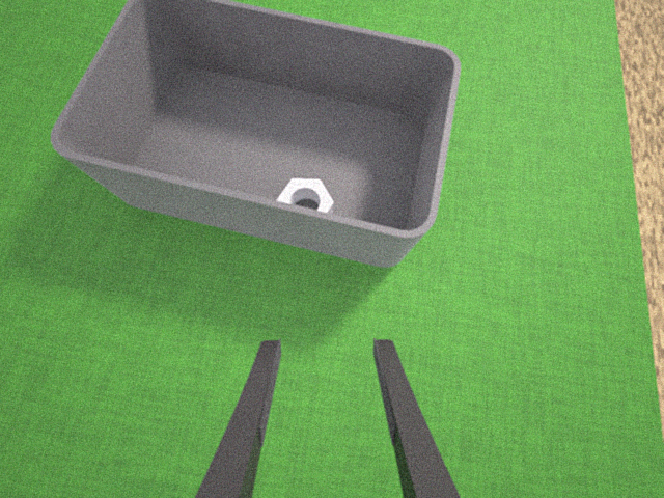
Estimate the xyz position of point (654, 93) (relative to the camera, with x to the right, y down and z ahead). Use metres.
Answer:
(1.399, -0.674, 1.419)

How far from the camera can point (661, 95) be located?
141.7cm

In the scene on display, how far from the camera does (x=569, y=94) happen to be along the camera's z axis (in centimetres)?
26.8

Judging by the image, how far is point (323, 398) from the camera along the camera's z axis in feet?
0.648

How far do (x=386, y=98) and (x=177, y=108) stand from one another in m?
0.160

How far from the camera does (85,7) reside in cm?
28.3

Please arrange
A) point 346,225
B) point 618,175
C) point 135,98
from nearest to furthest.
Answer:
point 346,225 < point 135,98 < point 618,175

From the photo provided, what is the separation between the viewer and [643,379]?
0.205 m

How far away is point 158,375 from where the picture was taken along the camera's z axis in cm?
19.9

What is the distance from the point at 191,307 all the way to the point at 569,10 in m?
0.405

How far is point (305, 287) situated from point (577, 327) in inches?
7.07

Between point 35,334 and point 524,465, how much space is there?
30.6 cm

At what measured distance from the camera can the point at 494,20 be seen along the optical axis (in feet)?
0.951

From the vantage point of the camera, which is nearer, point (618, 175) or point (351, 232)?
point (351, 232)

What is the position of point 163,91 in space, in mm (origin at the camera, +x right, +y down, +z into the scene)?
(-129, -121, 251)

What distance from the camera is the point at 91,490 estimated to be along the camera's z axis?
18.2 centimetres
